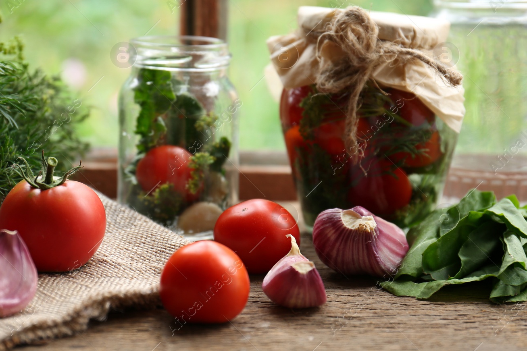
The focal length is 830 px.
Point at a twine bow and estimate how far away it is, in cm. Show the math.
Position in the image: (364, 60)
Edges: (317, 52), (461, 74)
Size in the image = √((461 − 317)² + (74 − 52)²) = 146 px
True size ≈ 9.2 cm
Distance = focal length × true size ÷ size in the image = 830 × 9.2 ÷ 146 = 52.3 cm
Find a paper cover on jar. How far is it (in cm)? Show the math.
Position in the image: (391, 73)
Edges: (271, 37), (461, 85)
Size in the image = √((461 − 271)² + (85 − 37)²) = 196 px
True size ≈ 12.6 cm
Distance = focal length × true size ÷ size in the image = 830 × 12.6 ÷ 196 = 53.4 cm
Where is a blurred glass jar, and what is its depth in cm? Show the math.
Position in the image: (179, 132)
Edges: (175, 38), (181, 233)
Size in the image = √((181 − 175)² + (233 − 38)²) = 195 px
True size ≈ 13.5 cm
Distance = focal length × true size ÷ size in the image = 830 × 13.5 ÷ 195 = 57.5 cm
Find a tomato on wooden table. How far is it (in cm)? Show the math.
Position in the image: (55, 221)
Edges: (7, 193), (98, 247)
Size in the image = √((98 − 7)² + (247 − 193)²) = 106 px
True size ≈ 6.1 cm
Distance = focal length × true size ÷ size in the image = 830 × 6.1 ÷ 106 = 47.8 cm
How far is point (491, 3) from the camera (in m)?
0.60
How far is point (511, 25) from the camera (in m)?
0.60
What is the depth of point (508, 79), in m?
0.61
